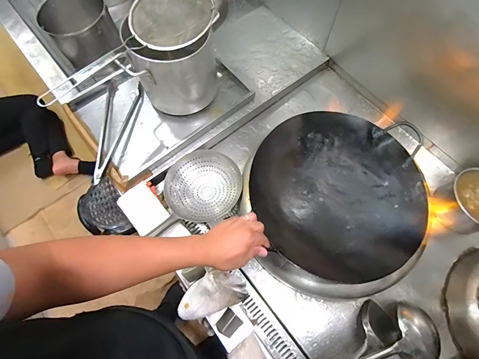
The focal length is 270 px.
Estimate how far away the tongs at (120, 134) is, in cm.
87.1
